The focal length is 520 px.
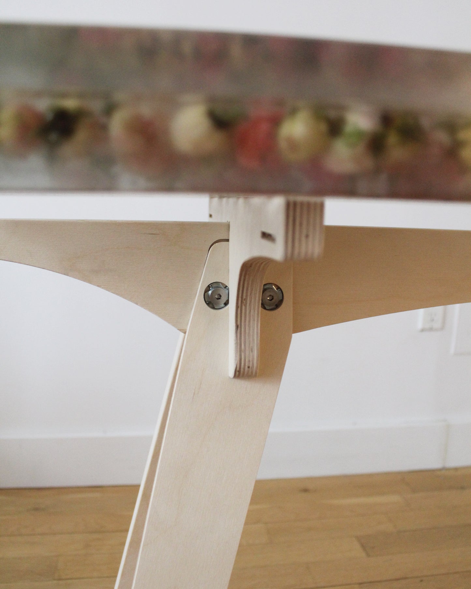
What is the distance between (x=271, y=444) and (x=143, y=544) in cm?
91

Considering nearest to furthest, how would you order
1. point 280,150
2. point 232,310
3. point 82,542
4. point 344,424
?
1. point 280,150
2. point 232,310
3. point 82,542
4. point 344,424

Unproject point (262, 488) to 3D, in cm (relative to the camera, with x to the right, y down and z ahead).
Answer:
(7, 49, 133)

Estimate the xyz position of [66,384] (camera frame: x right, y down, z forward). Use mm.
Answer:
(-412, 219, 1270)

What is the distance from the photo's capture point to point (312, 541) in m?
1.13

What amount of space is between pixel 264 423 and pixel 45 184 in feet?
1.00

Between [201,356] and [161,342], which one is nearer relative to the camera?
[201,356]

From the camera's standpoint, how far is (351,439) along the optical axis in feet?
4.54

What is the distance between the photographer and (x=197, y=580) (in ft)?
1.60

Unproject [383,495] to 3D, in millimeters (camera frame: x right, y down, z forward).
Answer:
(373, 507, 1311)

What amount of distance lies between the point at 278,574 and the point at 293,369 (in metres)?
0.48

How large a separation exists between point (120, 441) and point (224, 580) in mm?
853

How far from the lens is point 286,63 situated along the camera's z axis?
0.25 m

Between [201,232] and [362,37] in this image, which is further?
[362,37]

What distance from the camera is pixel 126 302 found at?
4.06 feet

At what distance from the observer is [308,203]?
32cm

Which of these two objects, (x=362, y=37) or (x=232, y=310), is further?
(x=362, y=37)

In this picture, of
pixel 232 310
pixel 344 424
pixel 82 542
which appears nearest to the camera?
pixel 232 310

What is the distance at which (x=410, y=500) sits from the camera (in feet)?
4.24

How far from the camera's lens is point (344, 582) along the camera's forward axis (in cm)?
100

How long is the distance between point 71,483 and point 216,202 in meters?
0.99

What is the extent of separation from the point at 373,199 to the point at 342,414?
3.87ft

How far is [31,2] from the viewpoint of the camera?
3.55 ft
